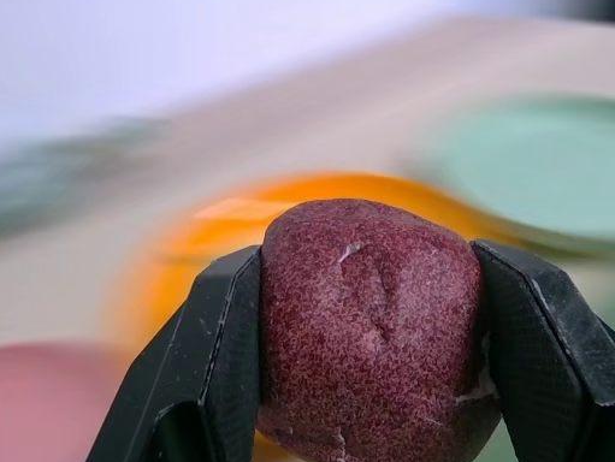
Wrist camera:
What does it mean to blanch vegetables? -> Boil briefly, then cool in ice water
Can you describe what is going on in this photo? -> A black two-fingered gripper is holding a rounded, dark red speckled object close to the camera. Behind it is a pale surface with an orange round item, a pale green round item and a pink item, all out of focus.
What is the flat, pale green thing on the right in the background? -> It looks like a round plate, though it is blurry.
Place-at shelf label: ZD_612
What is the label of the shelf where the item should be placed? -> ZD_612
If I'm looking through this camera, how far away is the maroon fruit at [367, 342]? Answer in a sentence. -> The maroon fruit at [367, 342] lies at roughly 0.079 metres from the camera.
